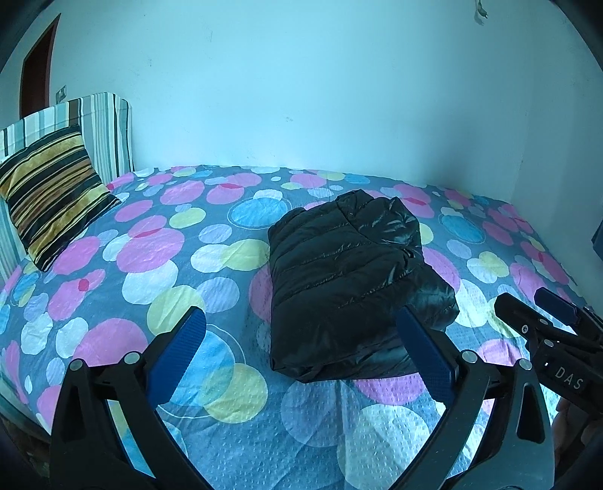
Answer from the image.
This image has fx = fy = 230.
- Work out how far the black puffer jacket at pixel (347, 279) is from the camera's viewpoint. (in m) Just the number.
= 0.222
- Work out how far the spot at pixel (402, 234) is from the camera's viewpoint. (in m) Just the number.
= 0.299
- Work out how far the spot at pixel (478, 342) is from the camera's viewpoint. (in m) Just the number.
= 0.273
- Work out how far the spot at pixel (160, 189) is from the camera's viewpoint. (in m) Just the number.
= 0.695
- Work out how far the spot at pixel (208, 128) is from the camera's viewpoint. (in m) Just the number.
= 0.794
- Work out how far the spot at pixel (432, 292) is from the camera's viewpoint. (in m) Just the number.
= 0.182
